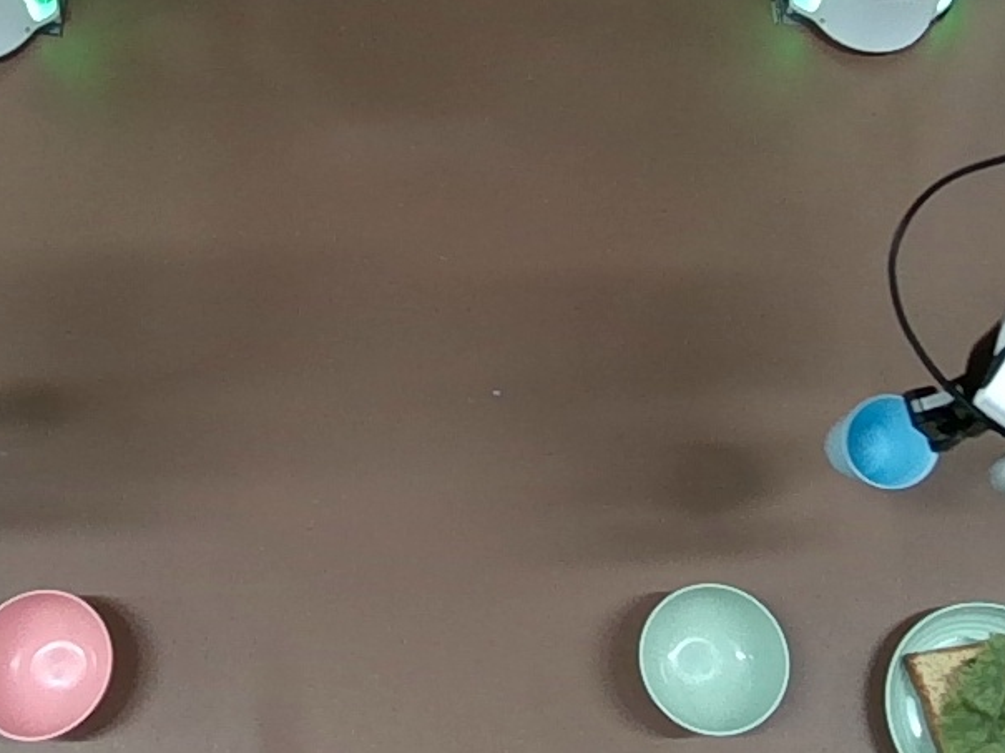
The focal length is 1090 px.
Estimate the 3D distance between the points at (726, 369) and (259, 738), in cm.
58.8
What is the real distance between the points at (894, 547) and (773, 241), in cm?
34.2
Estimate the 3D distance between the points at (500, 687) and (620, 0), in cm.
80.1
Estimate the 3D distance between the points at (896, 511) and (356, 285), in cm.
59.1
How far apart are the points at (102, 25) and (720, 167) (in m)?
0.73
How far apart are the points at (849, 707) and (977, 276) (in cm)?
48.2
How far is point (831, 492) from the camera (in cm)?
107.7
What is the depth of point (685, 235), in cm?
118.0
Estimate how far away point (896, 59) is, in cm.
124.7
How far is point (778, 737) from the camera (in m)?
1.00
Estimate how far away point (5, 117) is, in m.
1.25
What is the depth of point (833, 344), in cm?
113.4
